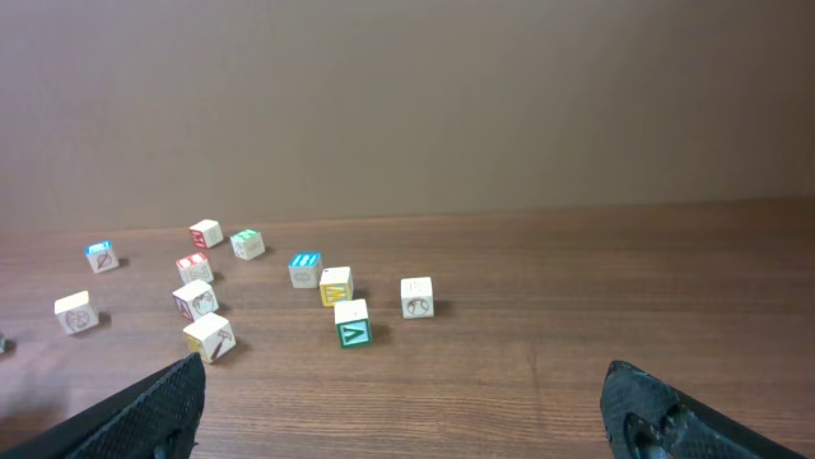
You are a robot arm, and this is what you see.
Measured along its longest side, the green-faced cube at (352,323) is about 4 cm.
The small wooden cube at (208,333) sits 37 cm from the camera.
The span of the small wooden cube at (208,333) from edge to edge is 4 cm.
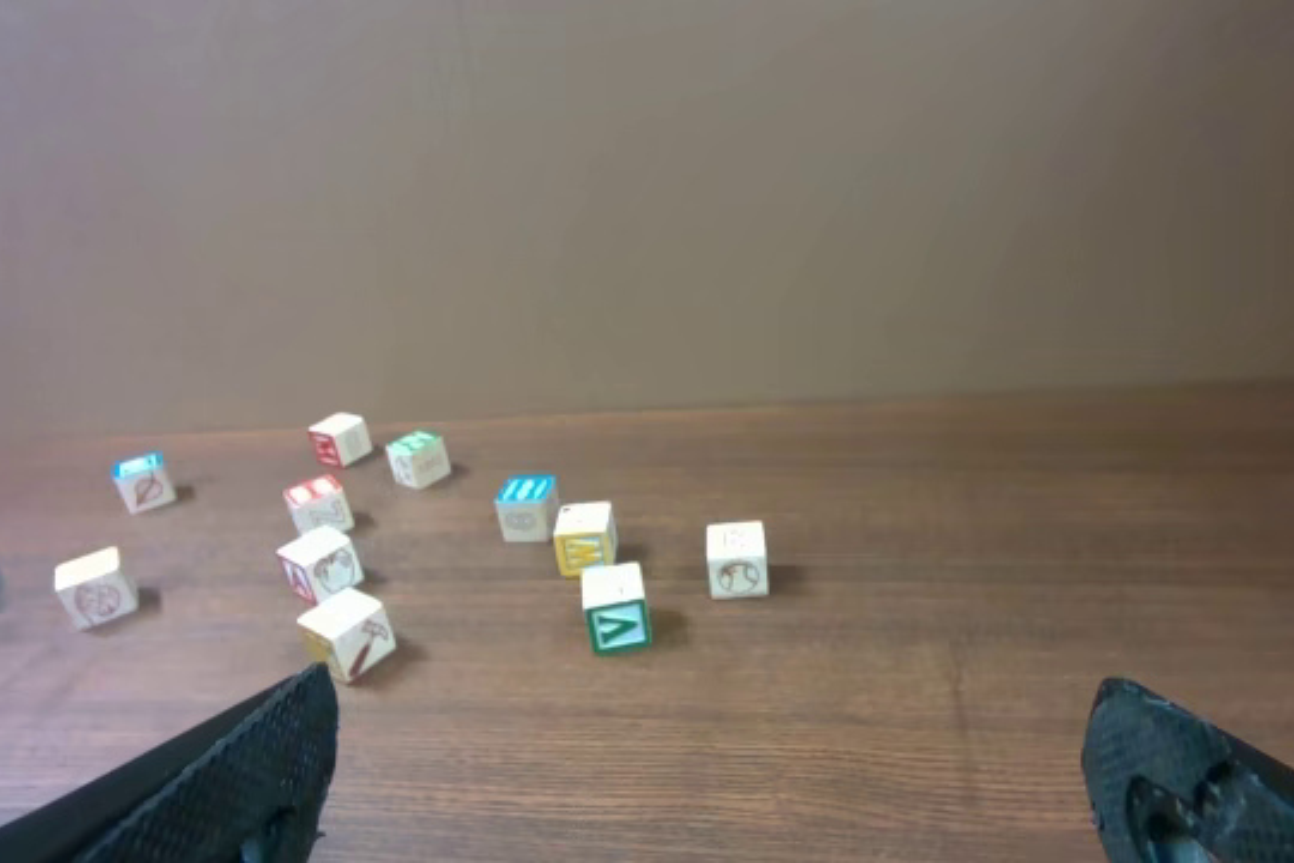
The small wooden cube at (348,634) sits 37 cm from the camera.
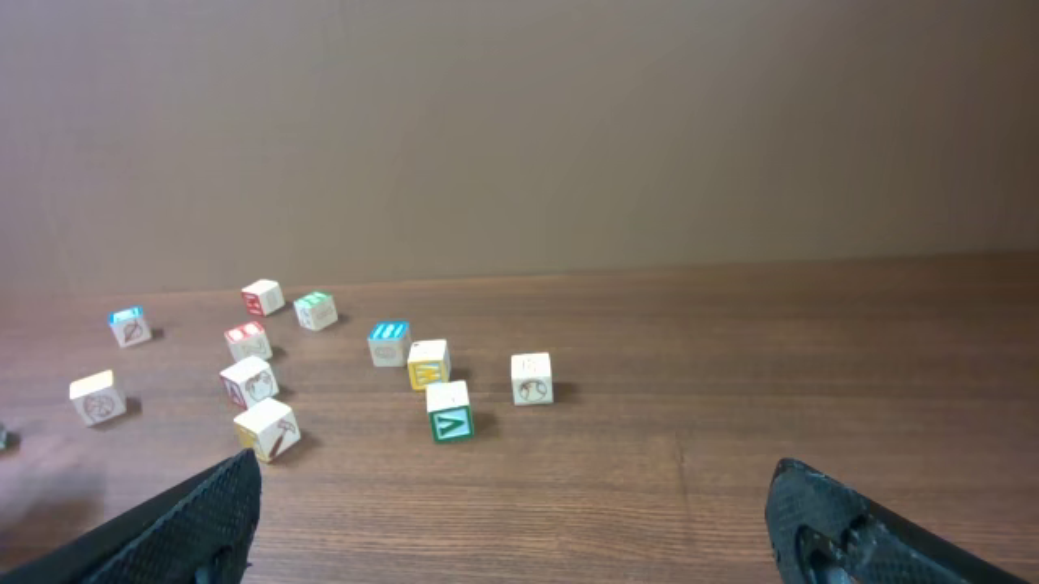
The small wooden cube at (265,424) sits 37 cm from the camera.
